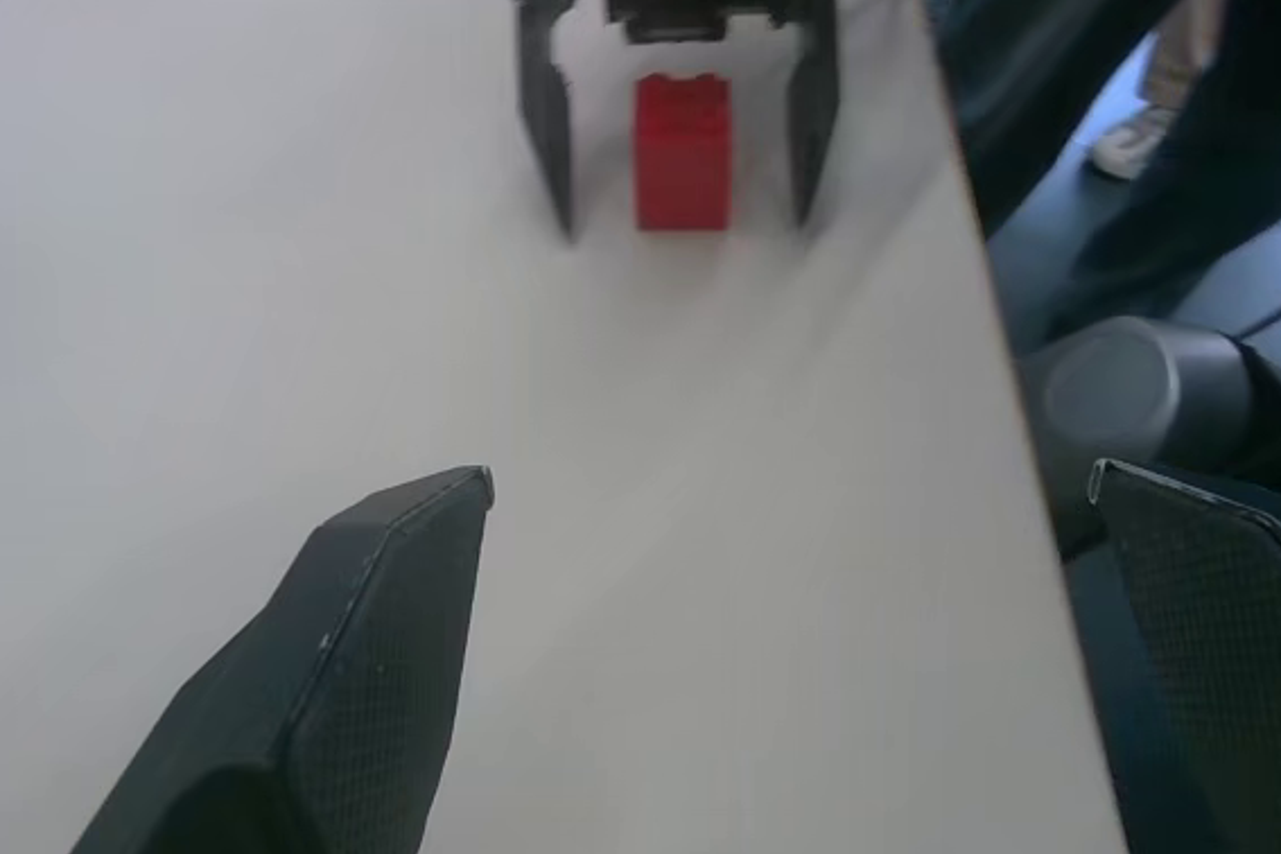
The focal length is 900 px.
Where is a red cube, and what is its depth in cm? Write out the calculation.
Location: (683, 114)
Edge pixels: (683, 80), (683, 229)
Span in the image = 229 - 80 = 149 px
True span: about 4.5 cm
Distance from the camera = focal length * true span / span in the image = 900 * 4.5 / 149 = 27.2 cm
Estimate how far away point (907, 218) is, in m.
0.29
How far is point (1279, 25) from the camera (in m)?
0.87
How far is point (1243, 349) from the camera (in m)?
0.41
